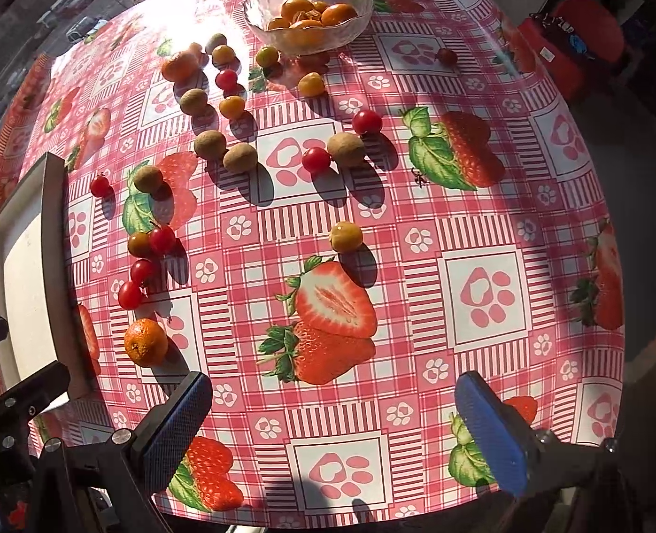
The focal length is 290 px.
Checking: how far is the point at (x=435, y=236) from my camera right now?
It's 19.8 centimetres away.
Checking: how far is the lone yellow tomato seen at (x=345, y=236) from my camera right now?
It's 18.4 centimetres away.
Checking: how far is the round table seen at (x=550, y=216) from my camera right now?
It's 18.8 centimetres away.
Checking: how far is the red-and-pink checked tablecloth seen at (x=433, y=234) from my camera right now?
It's 19.8 centimetres away.
